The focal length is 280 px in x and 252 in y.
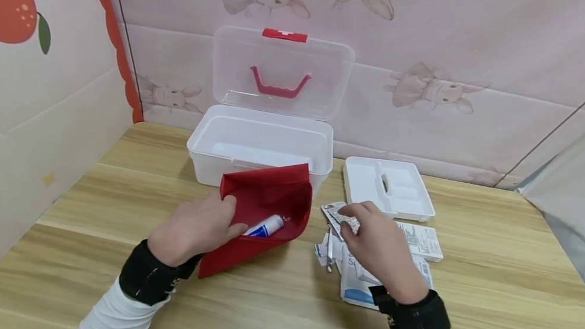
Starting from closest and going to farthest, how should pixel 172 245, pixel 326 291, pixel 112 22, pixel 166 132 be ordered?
1. pixel 172 245
2. pixel 326 291
3. pixel 112 22
4. pixel 166 132

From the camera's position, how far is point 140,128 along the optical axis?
2.249ft

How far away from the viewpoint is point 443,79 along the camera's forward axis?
59.2 centimetres

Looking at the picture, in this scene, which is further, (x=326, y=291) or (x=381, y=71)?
(x=381, y=71)

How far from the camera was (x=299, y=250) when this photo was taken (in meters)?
0.511

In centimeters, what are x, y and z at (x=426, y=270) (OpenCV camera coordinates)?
(23.4, 20.7, 51.6)

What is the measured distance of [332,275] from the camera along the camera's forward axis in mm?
486

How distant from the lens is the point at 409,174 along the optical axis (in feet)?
2.179

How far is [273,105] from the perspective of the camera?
64.4 cm

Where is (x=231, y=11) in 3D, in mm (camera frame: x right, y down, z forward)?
(-118, -326, 541)

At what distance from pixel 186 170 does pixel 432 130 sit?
0.560 meters

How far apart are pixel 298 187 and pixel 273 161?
0.199 m

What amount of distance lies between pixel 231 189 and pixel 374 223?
23.0cm

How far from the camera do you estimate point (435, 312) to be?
32.9 centimetres

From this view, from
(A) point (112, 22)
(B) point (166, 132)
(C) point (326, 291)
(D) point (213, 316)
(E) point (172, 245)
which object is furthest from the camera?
(B) point (166, 132)

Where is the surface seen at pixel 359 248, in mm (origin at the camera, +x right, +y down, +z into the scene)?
(87, 120, 373)

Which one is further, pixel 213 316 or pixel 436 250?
pixel 436 250

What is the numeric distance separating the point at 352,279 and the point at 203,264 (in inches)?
9.74

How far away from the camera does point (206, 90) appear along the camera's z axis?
0.661 metres

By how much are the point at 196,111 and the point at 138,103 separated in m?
0.144

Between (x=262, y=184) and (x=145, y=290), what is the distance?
23.8 centimetres

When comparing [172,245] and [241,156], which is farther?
[241,156]

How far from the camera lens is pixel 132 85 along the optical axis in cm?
64.5
